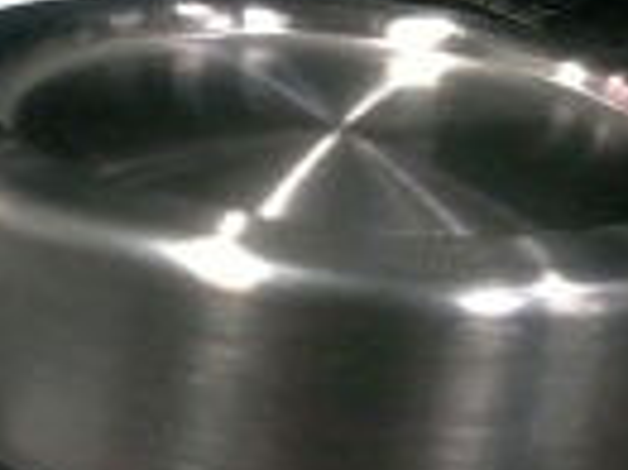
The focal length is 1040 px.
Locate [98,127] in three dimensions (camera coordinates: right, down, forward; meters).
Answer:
(-0.023, -0.011, 0.108)

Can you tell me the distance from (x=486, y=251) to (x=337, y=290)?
10 millimetres

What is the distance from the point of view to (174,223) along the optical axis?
66mm

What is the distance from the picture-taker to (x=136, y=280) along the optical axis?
0.066 metres

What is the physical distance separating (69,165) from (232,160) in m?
0.041

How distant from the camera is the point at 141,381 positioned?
0.227 ft

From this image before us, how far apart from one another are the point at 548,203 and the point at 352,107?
0.026 m

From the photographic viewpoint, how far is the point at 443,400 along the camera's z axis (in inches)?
2.65

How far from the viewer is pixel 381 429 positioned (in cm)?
6.8

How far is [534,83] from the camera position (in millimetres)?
115

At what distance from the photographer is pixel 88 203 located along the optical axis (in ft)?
0.224

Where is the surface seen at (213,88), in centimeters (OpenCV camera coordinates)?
(-1.2, -1.7, 11.9)

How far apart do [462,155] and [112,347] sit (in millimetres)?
57

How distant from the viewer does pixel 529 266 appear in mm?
67

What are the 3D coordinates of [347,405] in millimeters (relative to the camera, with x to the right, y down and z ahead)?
(2, 11, 67)

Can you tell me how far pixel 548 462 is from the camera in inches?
2.79
